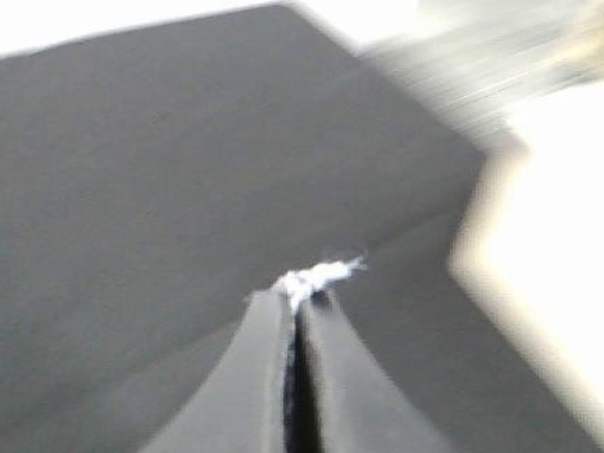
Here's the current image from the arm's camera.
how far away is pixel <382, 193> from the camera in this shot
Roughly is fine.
62 centimeters
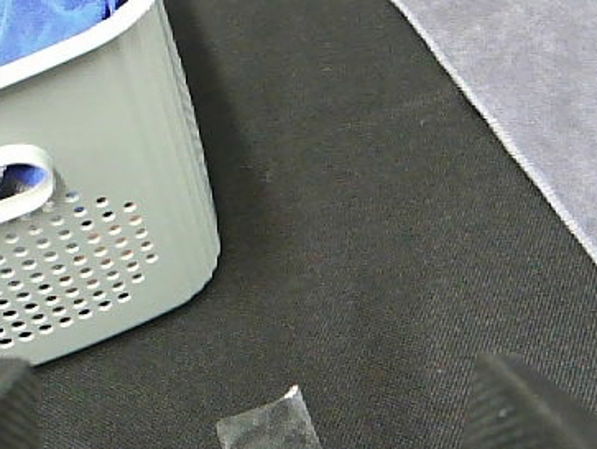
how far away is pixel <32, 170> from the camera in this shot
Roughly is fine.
36 centimeters
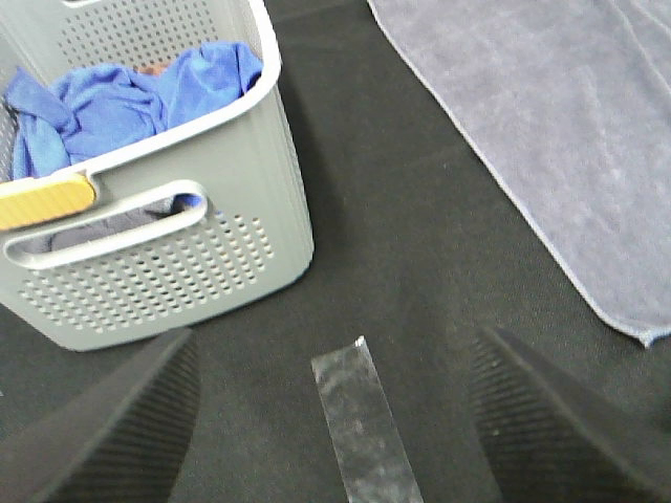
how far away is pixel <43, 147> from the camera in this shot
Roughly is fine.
47 centimeters
